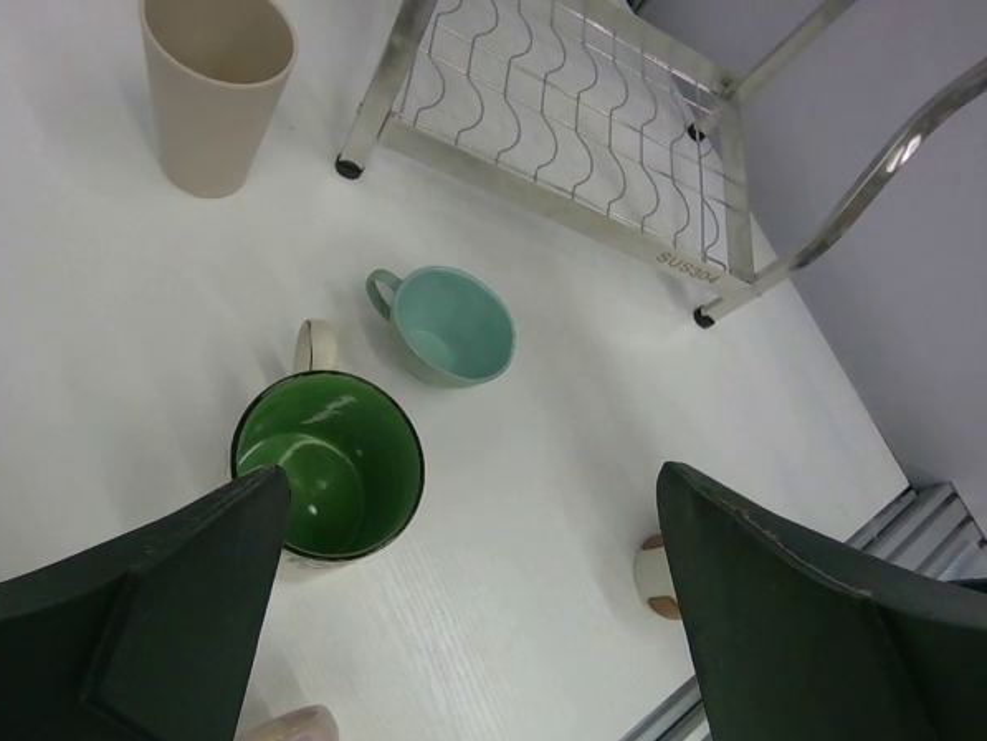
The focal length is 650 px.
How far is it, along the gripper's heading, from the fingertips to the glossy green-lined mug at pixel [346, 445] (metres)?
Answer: The glossy green-lined mug at pixel [346, 445]: 0.168 metres.
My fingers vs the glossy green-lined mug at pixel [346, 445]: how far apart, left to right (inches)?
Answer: It's 3.2 inches left.
